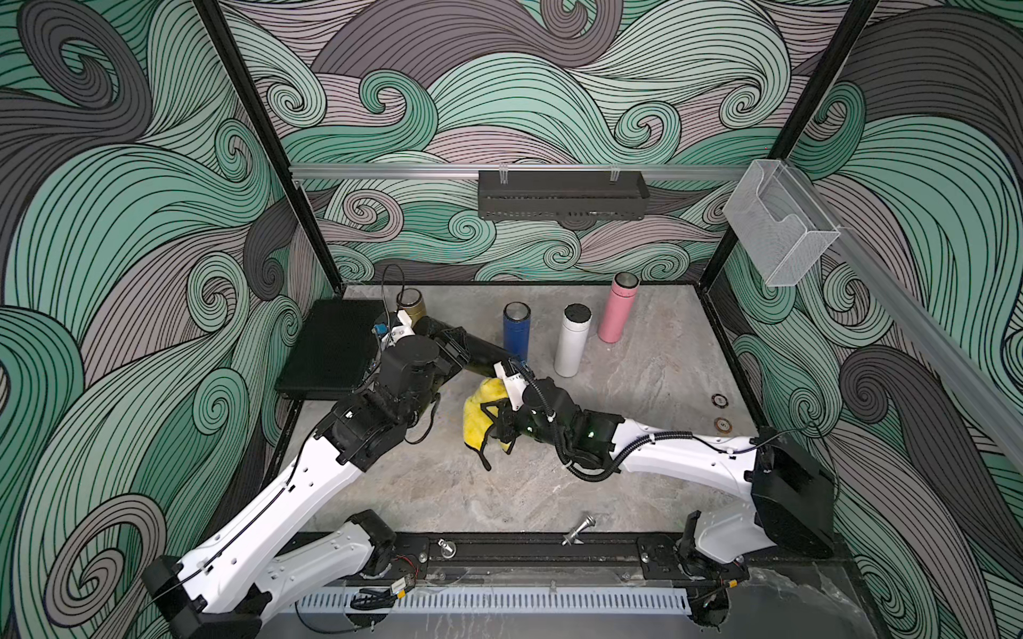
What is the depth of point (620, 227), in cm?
113.6
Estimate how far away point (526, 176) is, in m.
0.963
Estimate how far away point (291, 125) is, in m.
0.896
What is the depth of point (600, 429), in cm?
58.6
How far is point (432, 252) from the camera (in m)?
1.209
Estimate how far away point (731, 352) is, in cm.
112.8
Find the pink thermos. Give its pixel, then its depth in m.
(617, 309), 0.997 m
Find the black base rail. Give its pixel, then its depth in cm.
(421, 558), 74.3 cm
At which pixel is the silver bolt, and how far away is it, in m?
(589, 521), 0.771 m
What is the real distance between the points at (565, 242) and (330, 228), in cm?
69.3
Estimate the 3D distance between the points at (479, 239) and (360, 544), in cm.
82.2
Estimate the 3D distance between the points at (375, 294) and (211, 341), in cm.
50.8
